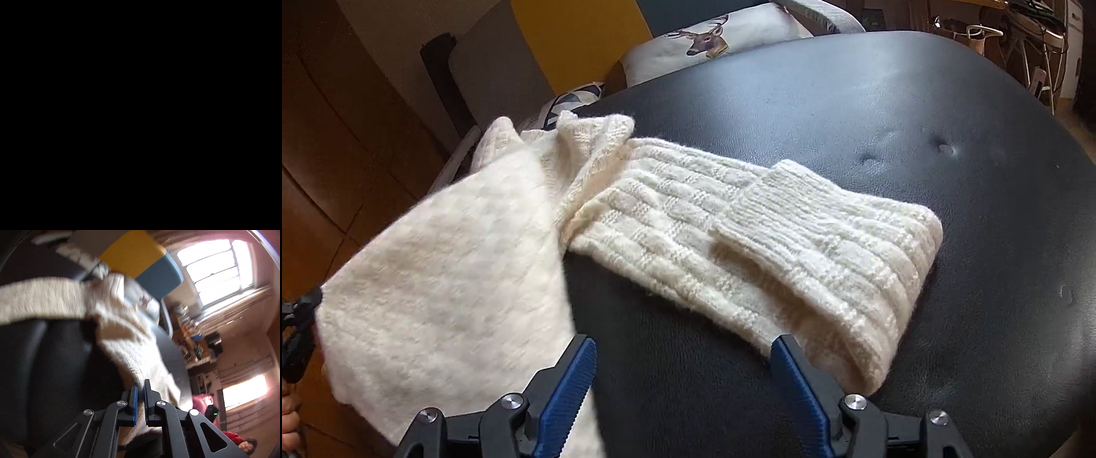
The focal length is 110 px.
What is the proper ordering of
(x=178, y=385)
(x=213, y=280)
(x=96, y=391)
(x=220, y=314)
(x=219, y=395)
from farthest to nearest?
1. (x=219, y=395)
2. (x=220, y=314)
3. (x=213, y=280)
4. (x=178, y=385)
5. (x=96, y=391)

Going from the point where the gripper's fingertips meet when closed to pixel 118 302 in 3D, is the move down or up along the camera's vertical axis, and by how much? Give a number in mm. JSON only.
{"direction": "up", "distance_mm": 152}

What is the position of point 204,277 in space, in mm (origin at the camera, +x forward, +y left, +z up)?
(998, -894, 1035)

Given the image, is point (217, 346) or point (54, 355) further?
point (217, 346)

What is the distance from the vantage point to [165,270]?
29.00 inches

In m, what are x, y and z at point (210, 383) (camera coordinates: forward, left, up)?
(2.248, -1.847, -0.794)

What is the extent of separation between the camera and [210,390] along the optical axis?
219.5cm

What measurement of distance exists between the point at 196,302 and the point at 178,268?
63.7cm

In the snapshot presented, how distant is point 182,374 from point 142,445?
0.546 metres

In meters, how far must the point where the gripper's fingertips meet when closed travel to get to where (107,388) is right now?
0.119

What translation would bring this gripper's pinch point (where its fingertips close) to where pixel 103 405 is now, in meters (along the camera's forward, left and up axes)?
(0.064, 0.073, -0.074)

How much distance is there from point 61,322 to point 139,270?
0.819m

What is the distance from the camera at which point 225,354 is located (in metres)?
2.249

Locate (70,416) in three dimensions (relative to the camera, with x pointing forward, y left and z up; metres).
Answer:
(0.135, 0.122, -0.113)

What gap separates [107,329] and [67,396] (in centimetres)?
15.3

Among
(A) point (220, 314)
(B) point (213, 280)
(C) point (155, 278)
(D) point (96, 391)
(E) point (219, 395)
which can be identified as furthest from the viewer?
(E) point (219, 395)

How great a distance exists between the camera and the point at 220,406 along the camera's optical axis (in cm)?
188.6

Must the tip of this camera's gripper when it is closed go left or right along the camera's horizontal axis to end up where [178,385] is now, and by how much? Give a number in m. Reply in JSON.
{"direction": "right", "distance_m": 0.218}

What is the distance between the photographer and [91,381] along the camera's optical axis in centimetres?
20.0

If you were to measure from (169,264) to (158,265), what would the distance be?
11.2 centimetres

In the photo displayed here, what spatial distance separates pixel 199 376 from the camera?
2.395 meters

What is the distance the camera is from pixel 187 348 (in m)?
1.586

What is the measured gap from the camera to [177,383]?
56.3 cm

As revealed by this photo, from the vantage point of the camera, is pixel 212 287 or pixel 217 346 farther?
pixel 217 346

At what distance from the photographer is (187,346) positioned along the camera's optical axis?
61.43 inches

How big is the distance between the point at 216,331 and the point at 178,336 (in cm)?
145.1
